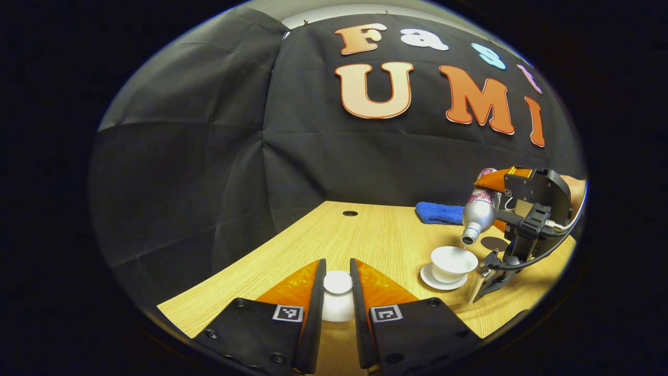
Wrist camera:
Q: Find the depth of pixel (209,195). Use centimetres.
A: 40.3
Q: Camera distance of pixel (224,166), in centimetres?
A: 45.4
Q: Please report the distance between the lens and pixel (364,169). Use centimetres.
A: 65.9
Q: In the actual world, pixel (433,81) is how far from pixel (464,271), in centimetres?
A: 71.0
